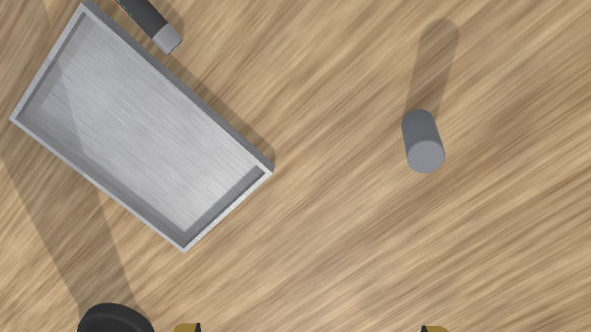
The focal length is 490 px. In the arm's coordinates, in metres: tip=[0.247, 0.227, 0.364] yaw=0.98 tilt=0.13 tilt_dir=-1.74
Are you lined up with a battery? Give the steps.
Battery: pixel (143, 12)
Spot straight below the gripper: (339, 78)
Offset right in the image ≈ -0.149 m
Offset up in the image ≈ 0.048 m
Image right, in the arm's axes = (cos(yaw), sin(yaw)) = (cos(0.98), sin(0.98)) = (0.557, 0.830)
Image up, in the arm's axes = (-sin(yaw), cos(yaw)) = (-0.830, 0.557)
Move = offset right × image right + offset up × image up = -0.149 × (0.557, 0.830) + 0.048 × (-0.830, 0.557) = (-0.123, -0.097) m
Target = tip + move = (0.247, 0.227) + (-0.123, -0.097) = (0.124, 0.130) m
Length of the move = √((-0.123)² + (-0.097)²) = 0.157 m
Lined up (within 0.02 m)? 0.157 ≥ 0.02, so no
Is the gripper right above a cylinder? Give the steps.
Cylinder: pixel (422, 141)
Spot straight below the gripper: (339, 78)
Offset right in the image ≈ 0.062 m
Offset up in the image ≈ -0.023 m
Image right, in the arm's axes = (cos(yaw), sin(yaw)) = (cos(0.98), sin(0.98)) = (0.557, 0.830)
Image up, in the arm's axes = (-sin(yaw), cos(yaw)) = (-0.830, 0.557)
Move = offset right × image right + offset up × image up = 0.062 × (0.557, 0.830) + (-0.023) × (-0.830, 0.557) = (0.054, 0.039) m
Target = tip + move = (0.247, 0.227) + (0.054, 0.039) = (0.301, 0.266) m
Length of the move = √(0.054² + 0.039²) = 0.067 m
Lined up (within 0.02 m)? 0.067 ≥ 0.02, so no
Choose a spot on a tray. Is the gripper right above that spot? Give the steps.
Tray: pixel (138, 130)
Spot straight below the gripper: (339, 78)
Offset right in the image ≈ -0.175 m
Offset up in the image ≈ -0.055 m
Image right, in the arm's axes = (cos(yaw), sin(yaw)) = (cos(0.98), sin(0.98)) = (0.557, 0.830)
Image up, in the arm's axes = (-sin(yaw), cos(yaw)) = (-0.830, 0.557)
Move = offset right × image right + offset up × image up = -0.175 × (0.557, 0.830) + (-0.055) × (-0.830, 0.557) = (-0.052, -0.176) m
Target = tip + move = (0.247, 0.227) + (-0.052, -0.176) = (0.195, 0.051) m
Length of the move = √((-0.052)² + (-0.176)²) = 0.184 m
Lined up (within 0.02 m)? 0.184 ≥ 0.02, so no
